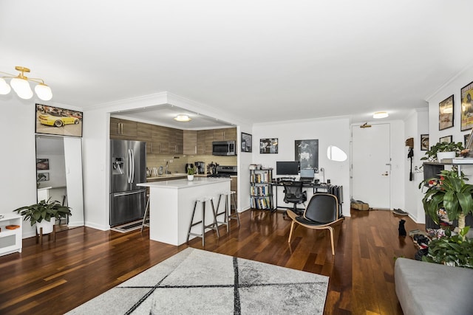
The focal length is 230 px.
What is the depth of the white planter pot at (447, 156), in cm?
261.7
